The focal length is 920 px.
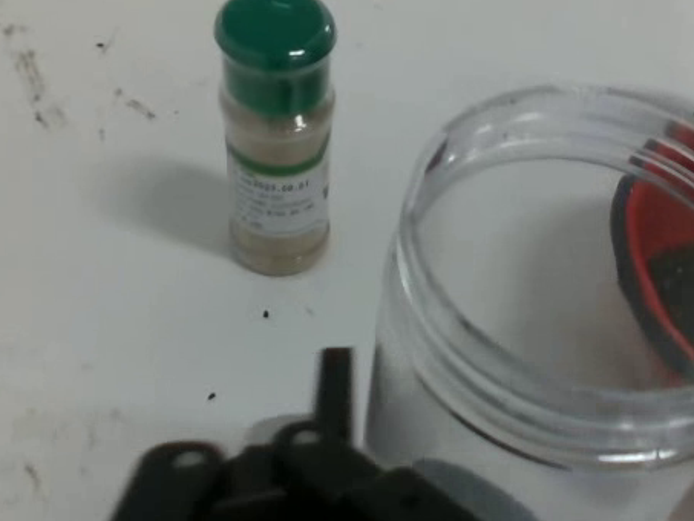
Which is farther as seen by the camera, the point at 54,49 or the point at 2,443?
the point at 54,49

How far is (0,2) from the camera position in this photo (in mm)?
438

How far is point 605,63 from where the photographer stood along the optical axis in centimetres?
43.6

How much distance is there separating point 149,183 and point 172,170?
0.036 feet

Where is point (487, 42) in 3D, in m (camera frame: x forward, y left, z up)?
(0.441, -0.067, 0.104)

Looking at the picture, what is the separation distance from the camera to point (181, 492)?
12.8 cm

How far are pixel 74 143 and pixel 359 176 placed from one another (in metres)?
0.117

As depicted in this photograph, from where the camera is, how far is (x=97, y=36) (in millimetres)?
427

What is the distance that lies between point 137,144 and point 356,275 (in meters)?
0.110

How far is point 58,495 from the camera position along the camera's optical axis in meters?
0.291

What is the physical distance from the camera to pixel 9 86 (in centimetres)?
40.4

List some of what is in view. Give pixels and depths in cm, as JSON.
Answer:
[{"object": "green-capped spice bottle", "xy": [276, 127], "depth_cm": 29.3}]

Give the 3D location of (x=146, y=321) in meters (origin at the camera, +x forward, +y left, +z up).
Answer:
(0.333, 0.071, -0.022)

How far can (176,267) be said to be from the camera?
34.9cm

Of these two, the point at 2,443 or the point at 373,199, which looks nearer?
the point at 2,443

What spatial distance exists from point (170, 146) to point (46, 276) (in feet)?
0.256

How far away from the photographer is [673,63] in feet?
1.439

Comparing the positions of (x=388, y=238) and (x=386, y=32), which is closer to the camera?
(x=388, y=238)
